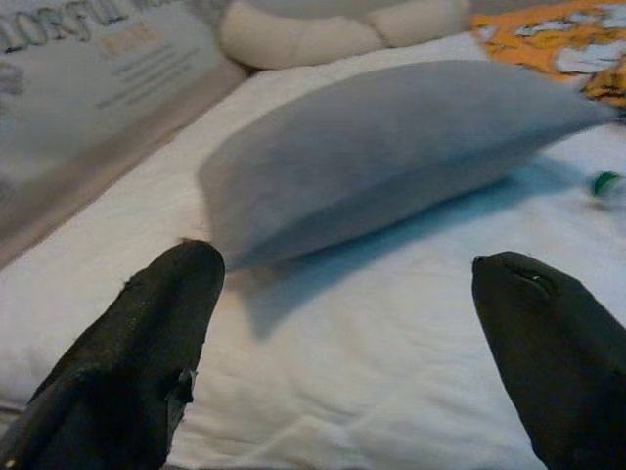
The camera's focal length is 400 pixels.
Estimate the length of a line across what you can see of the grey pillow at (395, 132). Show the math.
Physical size ≈ 15.8 cm
Opposite edges: (372, 72), (425, 207)
Size in the image = √((425 − 372)² + (207 − 72)²) = 145 px
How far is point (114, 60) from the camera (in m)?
0.792
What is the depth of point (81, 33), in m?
0.747
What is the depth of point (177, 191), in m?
0.628
